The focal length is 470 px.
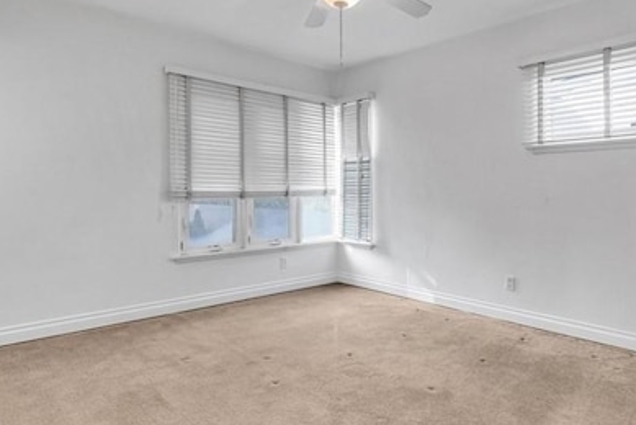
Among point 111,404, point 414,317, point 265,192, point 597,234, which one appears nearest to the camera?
point 111,404

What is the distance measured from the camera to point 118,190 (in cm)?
412

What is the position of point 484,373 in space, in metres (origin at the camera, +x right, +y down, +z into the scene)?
(1.03, 0.98, 2.84)

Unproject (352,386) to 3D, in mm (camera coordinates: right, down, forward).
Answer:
(210, 992, 2738)

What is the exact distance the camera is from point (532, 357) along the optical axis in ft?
10.1

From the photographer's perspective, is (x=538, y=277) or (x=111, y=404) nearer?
(x=111, y=404)

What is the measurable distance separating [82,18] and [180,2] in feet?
2.70

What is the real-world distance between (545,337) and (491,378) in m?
0.99

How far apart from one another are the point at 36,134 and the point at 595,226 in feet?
13.9

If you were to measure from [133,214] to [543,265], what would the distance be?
3.45 meters

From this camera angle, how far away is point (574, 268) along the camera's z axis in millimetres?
3442

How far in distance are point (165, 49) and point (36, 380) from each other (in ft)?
9.12

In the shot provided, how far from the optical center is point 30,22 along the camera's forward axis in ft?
12.0

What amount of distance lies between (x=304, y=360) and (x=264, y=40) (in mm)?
3007

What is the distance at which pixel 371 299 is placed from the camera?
4.75 metres

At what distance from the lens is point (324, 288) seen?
534cm

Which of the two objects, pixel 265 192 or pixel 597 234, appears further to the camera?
pixel 265 192

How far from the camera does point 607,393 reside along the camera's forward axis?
2514 millimetres

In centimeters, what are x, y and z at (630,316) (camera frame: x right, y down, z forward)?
(220, 73, 313)

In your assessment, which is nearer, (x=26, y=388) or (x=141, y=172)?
(x=26, y=388)

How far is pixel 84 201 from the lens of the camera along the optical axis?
13.0 ft

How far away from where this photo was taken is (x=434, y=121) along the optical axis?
447cm

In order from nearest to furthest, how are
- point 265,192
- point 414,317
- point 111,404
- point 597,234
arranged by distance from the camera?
1. point 111,404
2. point 597,234
3. point 414,317
4. point 265,192
